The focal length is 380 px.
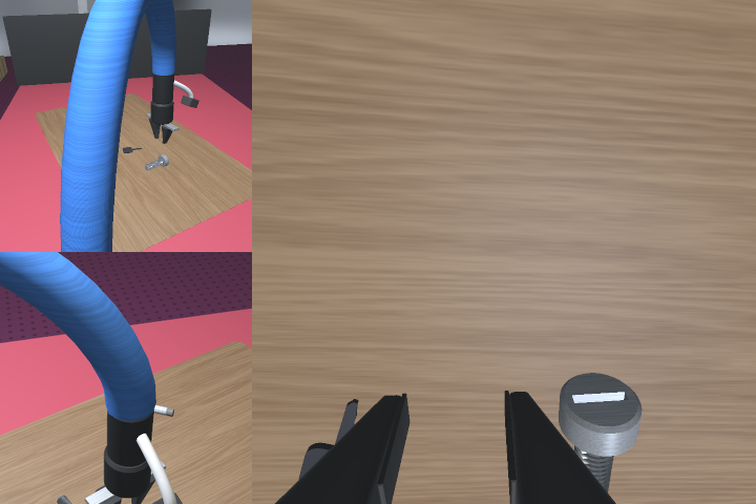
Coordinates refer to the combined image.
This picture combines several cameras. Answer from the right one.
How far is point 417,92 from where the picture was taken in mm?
113

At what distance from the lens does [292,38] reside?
104mm

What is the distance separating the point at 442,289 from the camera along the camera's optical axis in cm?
14.0

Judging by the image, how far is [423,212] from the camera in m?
0.13

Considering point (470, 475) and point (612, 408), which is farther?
point (470, 475)

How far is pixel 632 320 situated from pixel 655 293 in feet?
0.05

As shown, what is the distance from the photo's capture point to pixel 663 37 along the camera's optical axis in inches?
4.44

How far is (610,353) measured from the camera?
0.16 m

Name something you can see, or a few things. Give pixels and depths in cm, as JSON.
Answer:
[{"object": "bolt", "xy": [598, 420], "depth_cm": 13.7}]

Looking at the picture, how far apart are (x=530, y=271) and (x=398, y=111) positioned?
70 mm

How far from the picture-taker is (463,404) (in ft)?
0.53

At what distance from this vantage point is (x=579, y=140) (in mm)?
122

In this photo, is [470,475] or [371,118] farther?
[470,475]

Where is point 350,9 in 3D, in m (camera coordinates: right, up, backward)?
(-0.042, 0.066, -0.103)

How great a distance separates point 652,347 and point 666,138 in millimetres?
84

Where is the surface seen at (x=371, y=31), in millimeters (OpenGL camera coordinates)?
(-37, 61, -106)

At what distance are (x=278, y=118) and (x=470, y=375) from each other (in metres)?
0.11
